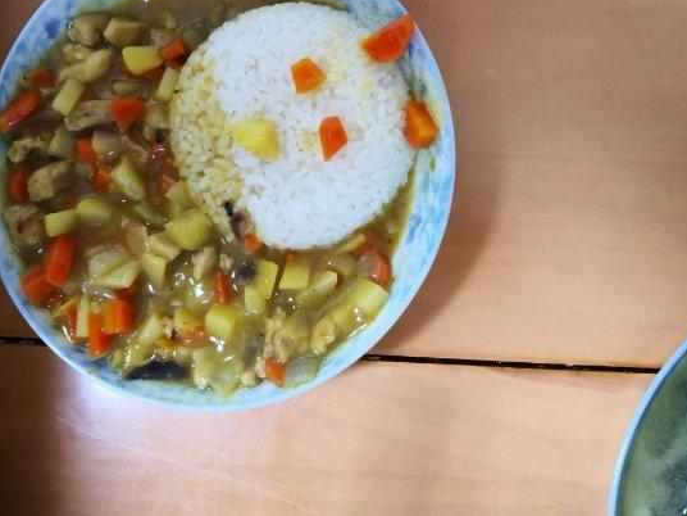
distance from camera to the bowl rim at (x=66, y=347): 22.3in.
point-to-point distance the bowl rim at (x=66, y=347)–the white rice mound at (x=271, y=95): 5.8in.
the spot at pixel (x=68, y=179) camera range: 23.3in.
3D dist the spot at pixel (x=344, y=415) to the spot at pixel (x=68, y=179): 6.7in.
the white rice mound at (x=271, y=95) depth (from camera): 23.2in.
